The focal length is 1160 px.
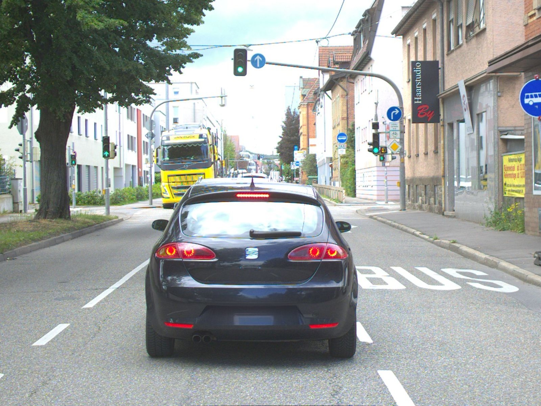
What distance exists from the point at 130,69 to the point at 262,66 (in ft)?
42.0

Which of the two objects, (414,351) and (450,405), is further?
(414,351)

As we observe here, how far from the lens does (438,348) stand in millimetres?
10562

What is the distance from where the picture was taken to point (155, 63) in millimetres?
34122

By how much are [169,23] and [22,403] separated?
97.8 feet

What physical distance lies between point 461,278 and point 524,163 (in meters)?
10.5

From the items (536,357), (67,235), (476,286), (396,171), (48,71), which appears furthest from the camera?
(396,171)

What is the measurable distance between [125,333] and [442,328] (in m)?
3.25

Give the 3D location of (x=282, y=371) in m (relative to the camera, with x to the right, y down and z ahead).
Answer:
(0.09, 1.32, 9.12)

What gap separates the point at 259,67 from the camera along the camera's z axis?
44611 mm

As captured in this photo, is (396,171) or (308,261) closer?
(308,261)

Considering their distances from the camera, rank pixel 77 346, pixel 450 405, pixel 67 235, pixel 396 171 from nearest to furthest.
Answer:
pixel 450 405 → pixel 77 346 → pixel 67 235 → pixel 396 171

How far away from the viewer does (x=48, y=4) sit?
111 ft

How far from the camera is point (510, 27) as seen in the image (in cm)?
2933

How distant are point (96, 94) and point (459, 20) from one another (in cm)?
1157

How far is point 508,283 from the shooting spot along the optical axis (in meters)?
17.3

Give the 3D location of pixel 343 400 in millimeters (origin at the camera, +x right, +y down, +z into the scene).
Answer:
(503, 1359, 8018)

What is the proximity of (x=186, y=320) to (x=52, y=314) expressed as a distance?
4770 millimetres

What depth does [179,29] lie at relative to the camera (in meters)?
37.0

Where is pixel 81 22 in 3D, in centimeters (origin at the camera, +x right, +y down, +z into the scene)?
(-522, -495, 3207)

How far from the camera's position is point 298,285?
8.83 metres

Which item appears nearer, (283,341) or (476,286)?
(283,341)

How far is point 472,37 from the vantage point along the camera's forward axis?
3469 cm
